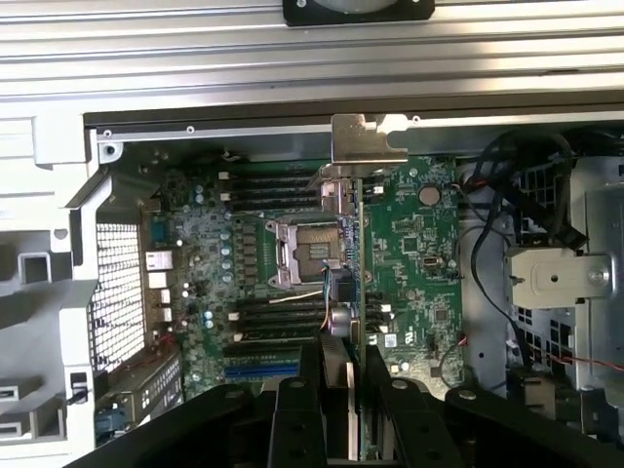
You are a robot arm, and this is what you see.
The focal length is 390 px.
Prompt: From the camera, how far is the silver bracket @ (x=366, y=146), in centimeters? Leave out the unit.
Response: 14.7

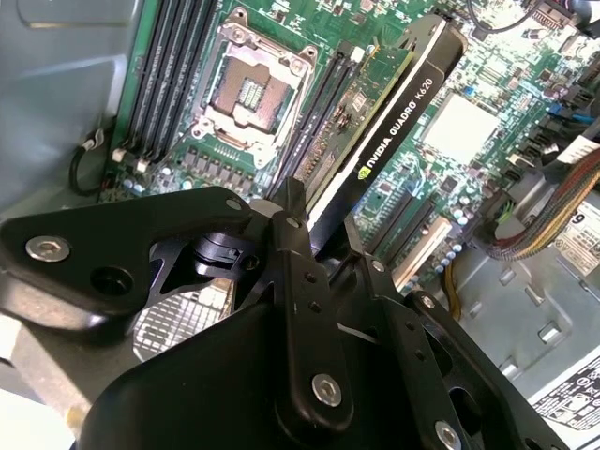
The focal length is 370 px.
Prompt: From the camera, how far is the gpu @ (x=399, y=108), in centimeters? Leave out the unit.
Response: 11.9

